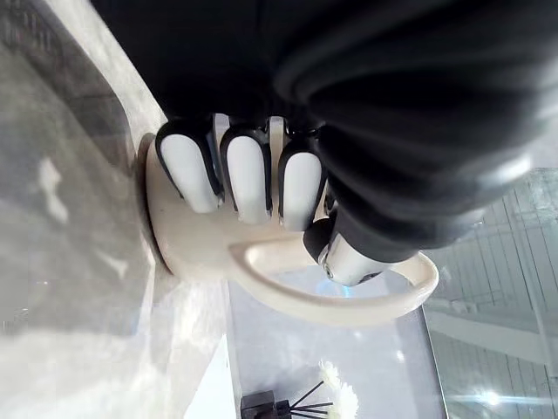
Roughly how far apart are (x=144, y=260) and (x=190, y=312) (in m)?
0.084

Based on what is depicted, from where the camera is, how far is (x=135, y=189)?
0.414 feet

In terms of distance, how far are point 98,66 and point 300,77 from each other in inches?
3.63

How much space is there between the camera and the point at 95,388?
0.085 m

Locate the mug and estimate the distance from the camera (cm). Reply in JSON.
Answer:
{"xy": [193, 236], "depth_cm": 13.6}

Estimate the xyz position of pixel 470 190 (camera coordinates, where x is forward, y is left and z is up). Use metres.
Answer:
(0.066, -0.046, 0.007)

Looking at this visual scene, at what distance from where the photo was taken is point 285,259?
0.145 metres

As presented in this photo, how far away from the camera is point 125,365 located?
0.104 metres

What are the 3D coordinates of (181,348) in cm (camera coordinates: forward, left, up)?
(17.0, 6.6, -8.2)

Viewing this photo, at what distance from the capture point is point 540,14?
38 millimetres

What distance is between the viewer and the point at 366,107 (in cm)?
5.8

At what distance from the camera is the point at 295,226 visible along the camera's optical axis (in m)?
0.112

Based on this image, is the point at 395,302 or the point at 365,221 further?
the point at 395,302

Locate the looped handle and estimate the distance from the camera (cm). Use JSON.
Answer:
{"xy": [349, 301], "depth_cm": 11.2}

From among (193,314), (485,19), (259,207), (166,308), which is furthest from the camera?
(193,314)

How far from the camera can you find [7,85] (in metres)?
0.063

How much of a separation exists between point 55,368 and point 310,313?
0.269 feet

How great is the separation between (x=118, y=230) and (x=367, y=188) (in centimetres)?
9.9

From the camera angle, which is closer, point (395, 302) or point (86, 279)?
point (86, 279)
